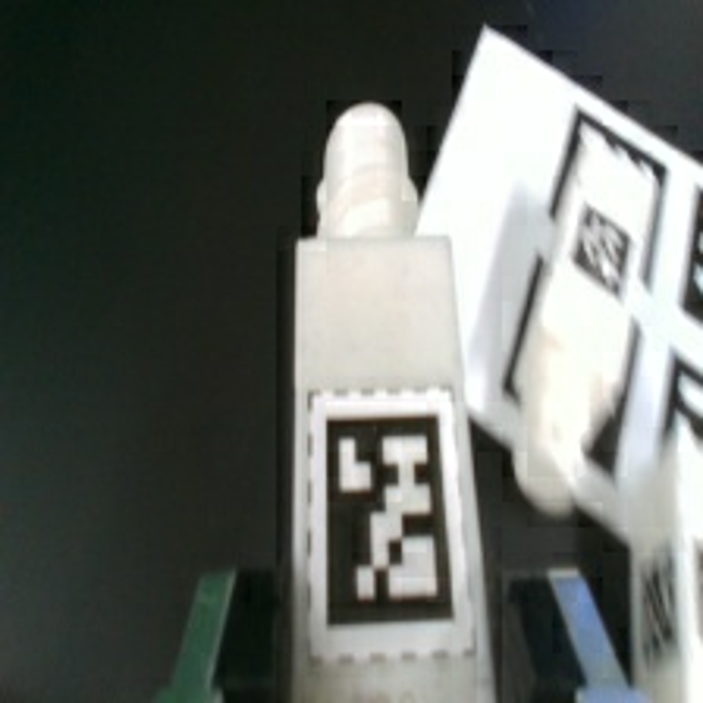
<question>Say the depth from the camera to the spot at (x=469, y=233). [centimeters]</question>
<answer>The camera is 22 cm from the spot at (x=469, y=233).</answer>
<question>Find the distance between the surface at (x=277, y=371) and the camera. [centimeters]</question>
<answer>20 cm, roughly.</answer>
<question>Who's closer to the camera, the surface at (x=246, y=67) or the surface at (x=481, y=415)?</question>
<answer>The surface at (x=481, y=415) is closer to the camera.</answer>
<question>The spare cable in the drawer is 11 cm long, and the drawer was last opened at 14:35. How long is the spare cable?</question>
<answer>11 cm</answer>
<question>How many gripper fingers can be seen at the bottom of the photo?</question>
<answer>Two</answer>
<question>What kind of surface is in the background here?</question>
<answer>A plain, dark, nearly black surface</answer>
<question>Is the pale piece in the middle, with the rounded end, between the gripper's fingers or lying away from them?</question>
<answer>It is between the gripper's two fingers.</answer>
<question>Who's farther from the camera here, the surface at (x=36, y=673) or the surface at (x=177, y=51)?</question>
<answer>The farther one is the surface at (x=177, y=51).</answer>
